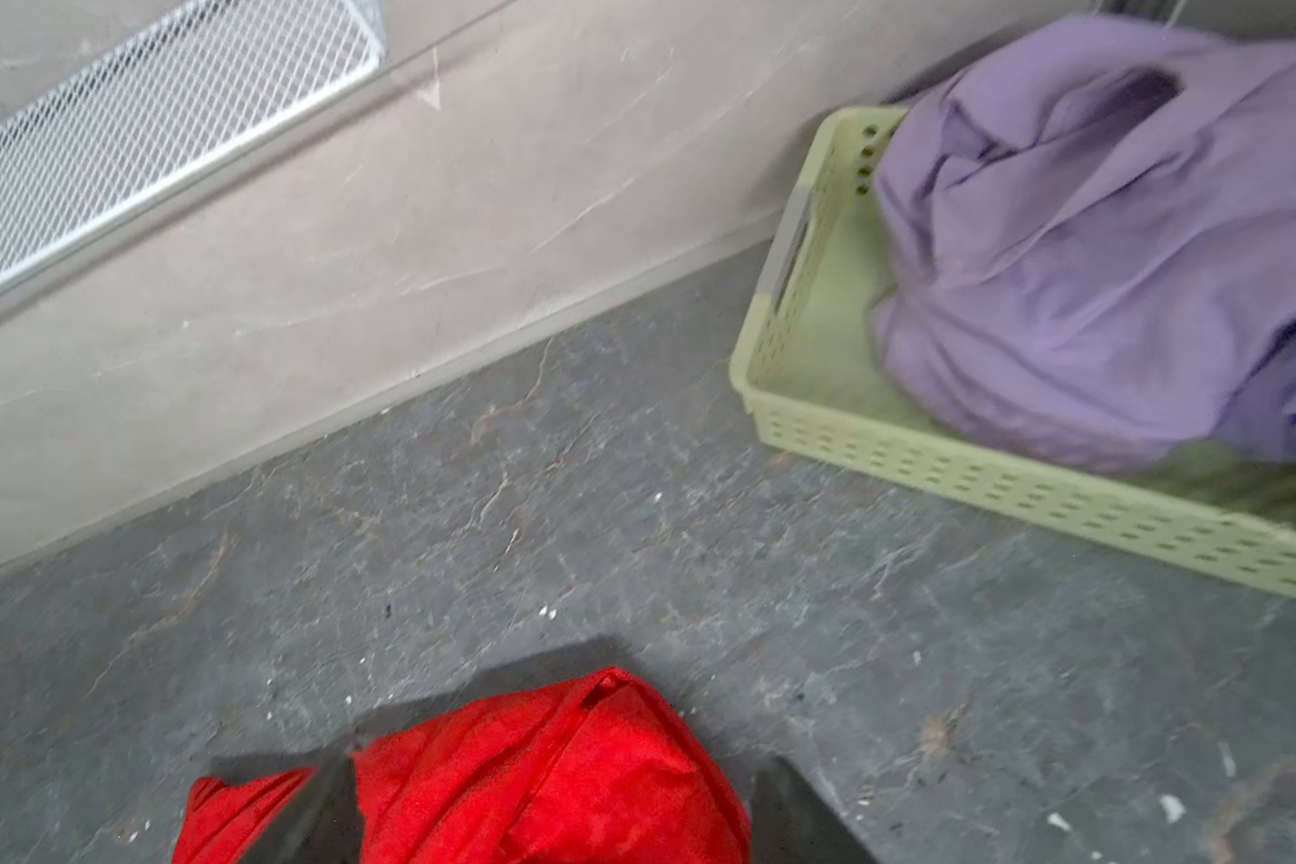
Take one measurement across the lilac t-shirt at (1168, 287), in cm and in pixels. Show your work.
Physical span ≈ 20.1 cm
Edges: (1168, 27), (1168, 452)
Span in pixels = 452 - 27 = 425 px
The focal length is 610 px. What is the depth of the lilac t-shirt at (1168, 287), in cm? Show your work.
Depth = focal length × physical span / span in pixels = 610 × 20.1 / 425 = 28.8 cm
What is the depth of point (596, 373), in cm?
49.3
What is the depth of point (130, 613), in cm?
56.5
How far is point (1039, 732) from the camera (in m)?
0.313
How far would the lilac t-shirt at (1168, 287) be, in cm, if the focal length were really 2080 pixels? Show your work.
Depth = focal length × physical span / span in pixels = 2080 × 20.1 / 425 = 98.4 cm
